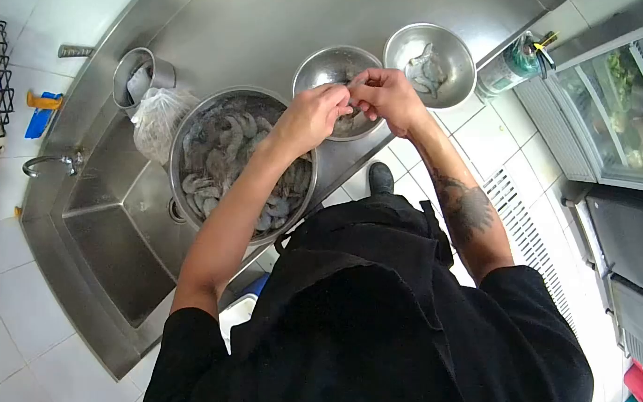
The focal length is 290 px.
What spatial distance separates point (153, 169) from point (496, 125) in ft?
5.405

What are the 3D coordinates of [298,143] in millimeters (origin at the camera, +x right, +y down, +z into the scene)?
(-30, -75, 370)

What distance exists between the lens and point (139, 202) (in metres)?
1.060

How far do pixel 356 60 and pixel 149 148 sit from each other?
49.4 cm

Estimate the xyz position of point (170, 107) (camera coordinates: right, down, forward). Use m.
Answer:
(-0.327, -0.207, 0.543)

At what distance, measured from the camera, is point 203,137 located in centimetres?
54.6

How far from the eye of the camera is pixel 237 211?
1.191ft

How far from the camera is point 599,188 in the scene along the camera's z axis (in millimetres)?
1035

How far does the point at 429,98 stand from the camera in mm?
583

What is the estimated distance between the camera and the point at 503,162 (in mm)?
1320

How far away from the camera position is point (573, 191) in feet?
3.817

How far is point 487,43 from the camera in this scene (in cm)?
53.4

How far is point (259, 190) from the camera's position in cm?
37.3

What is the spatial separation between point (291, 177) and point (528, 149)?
1443 millimetres

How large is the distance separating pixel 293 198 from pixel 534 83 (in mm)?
1314

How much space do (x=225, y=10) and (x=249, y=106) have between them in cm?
35.7

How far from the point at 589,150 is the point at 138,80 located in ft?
5.785

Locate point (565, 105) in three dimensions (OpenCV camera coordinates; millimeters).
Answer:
(1125, -462, 927)
